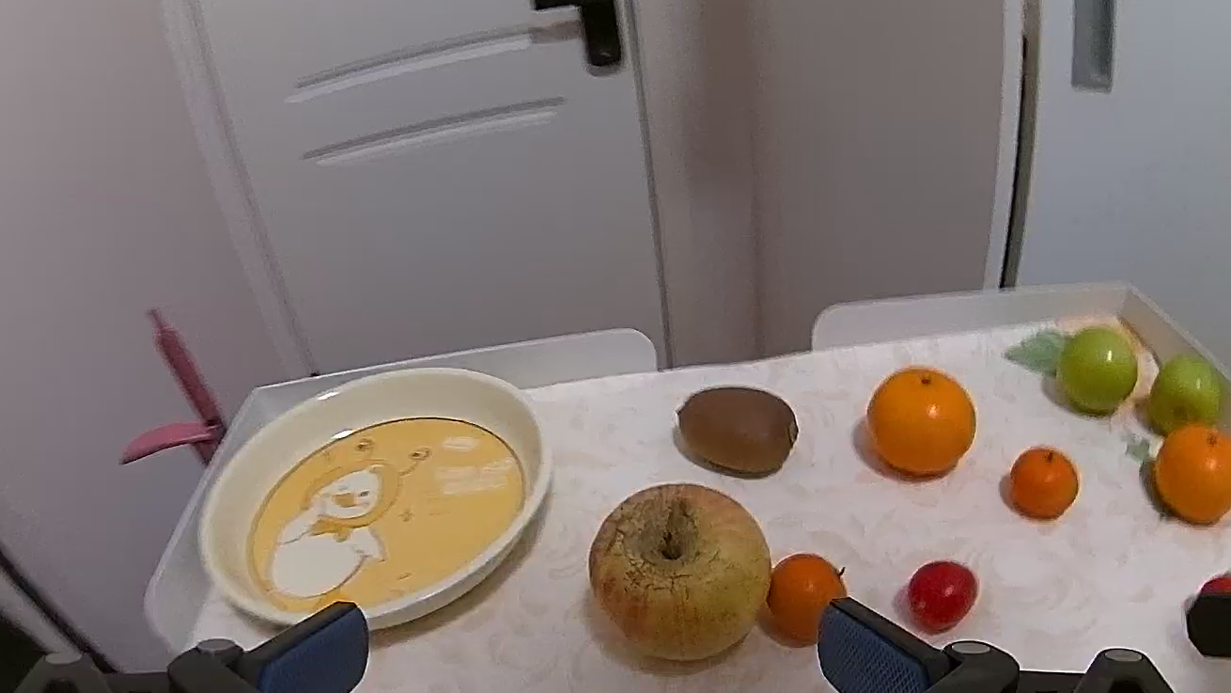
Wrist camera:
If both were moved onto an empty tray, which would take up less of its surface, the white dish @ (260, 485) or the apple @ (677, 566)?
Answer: the apple
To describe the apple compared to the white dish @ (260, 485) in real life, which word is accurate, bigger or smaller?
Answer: smaller
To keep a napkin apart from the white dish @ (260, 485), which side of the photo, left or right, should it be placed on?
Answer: right
